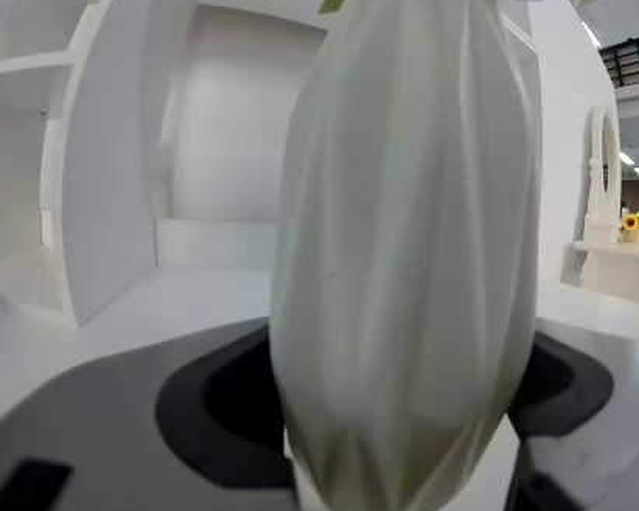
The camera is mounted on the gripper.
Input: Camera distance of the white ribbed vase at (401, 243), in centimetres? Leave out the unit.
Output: 6.7
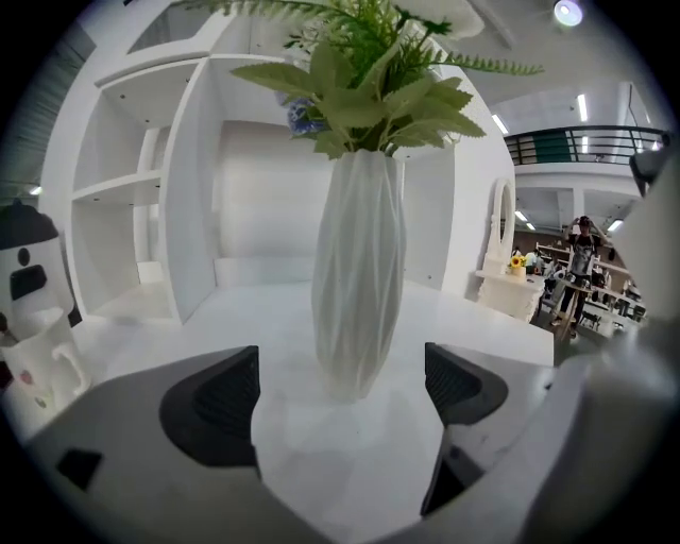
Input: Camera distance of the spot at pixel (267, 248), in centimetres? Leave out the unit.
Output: 48.7
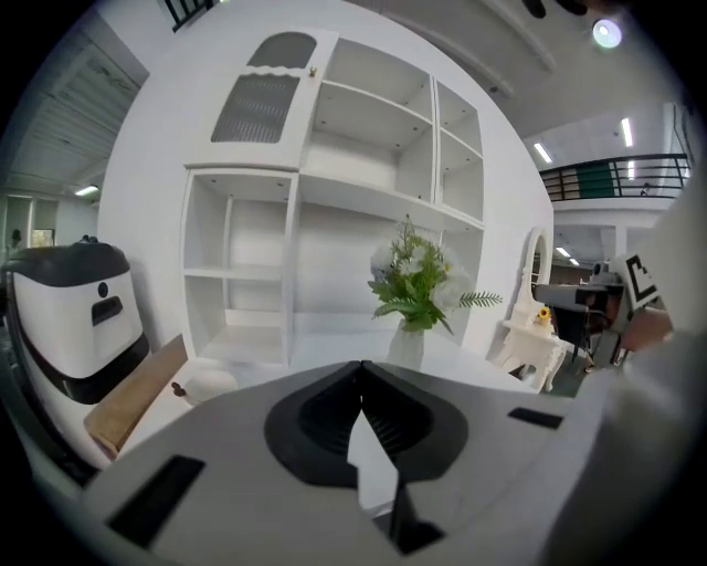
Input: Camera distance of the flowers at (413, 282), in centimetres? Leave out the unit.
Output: 22.9
